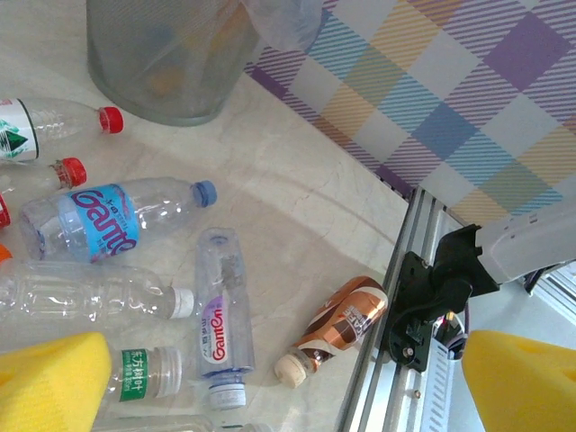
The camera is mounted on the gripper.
1. What's the z-distance of the spot at pixel (139,147) from the camera?
47.5 cm
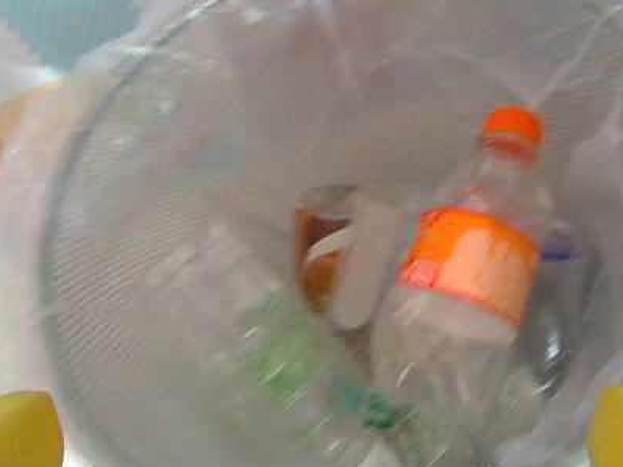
2. What's the z-distance of the spot at pixel (100,58) from the camera?
28.6 cm
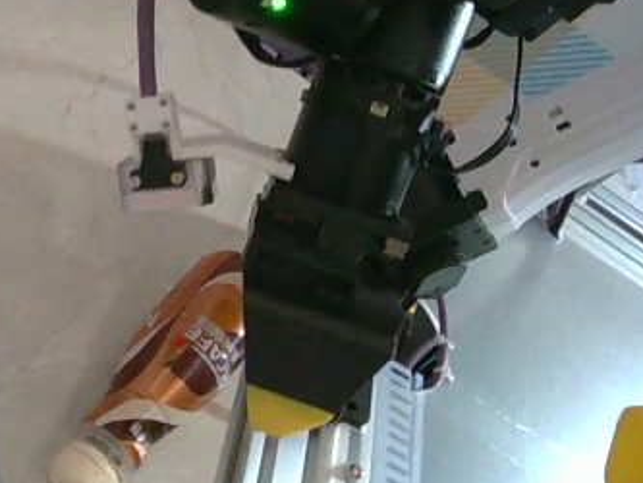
3. What's the z-distance of the spot at pixel (325,12) from the camera?
27.3 cm
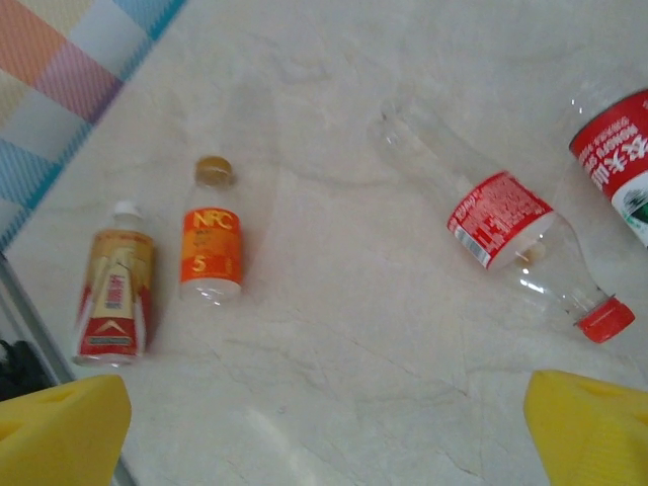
4. What's the z-distance of the spot at pixel (105,342) from the camera?
38.5 cm
